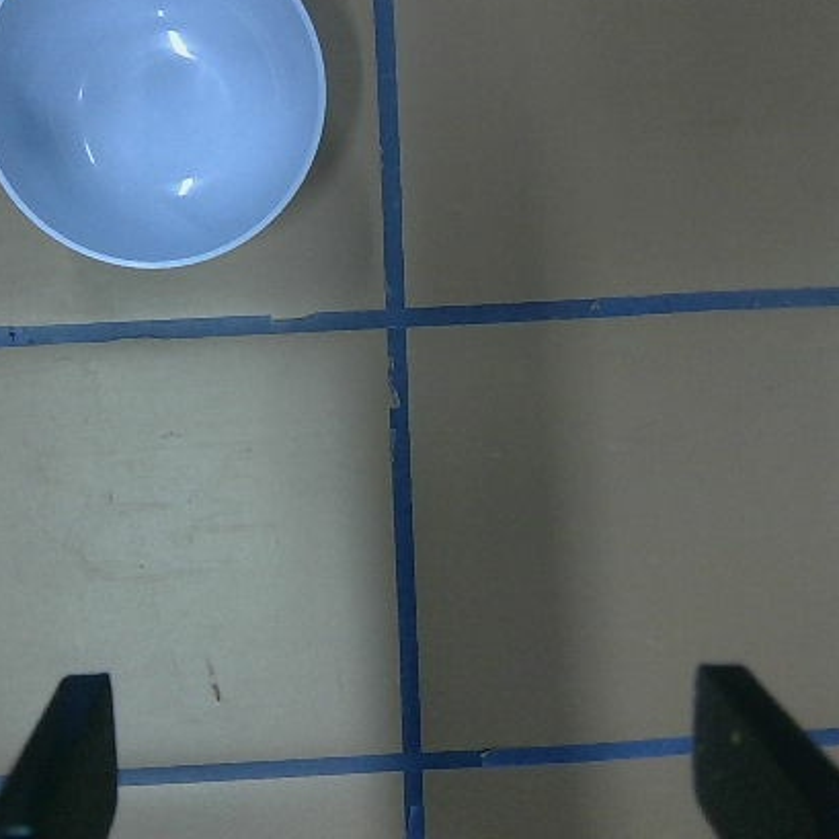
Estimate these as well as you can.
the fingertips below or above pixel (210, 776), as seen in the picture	above
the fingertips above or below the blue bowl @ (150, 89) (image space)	below
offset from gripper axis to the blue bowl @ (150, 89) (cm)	left: 9.9 / up: 14.9
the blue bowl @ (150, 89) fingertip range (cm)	36.8
